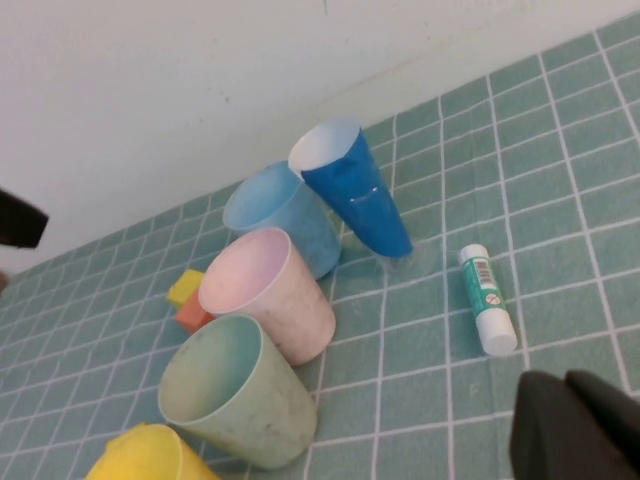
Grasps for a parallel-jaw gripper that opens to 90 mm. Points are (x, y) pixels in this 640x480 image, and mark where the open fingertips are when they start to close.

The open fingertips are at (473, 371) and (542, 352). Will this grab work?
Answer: No

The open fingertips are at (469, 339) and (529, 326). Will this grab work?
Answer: Yes

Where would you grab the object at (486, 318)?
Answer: [[458, 311], [520, 289]]

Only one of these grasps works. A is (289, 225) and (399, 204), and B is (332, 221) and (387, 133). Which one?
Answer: B

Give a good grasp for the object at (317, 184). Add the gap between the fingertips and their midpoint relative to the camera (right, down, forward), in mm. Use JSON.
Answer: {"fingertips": [[299, 207], [390, 145]], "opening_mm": 76, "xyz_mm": [22, -50, 418]}

